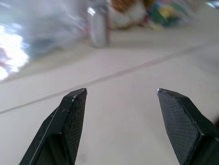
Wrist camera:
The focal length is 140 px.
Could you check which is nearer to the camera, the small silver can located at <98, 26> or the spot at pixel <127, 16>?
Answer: The small silver can located at <98, 26>
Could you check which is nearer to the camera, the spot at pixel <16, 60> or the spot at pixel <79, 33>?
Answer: The spot at pixel <16, 60>
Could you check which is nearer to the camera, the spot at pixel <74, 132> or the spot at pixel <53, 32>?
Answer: The spot at pixel <74, 132>
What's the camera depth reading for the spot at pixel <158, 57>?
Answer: 0.309 m
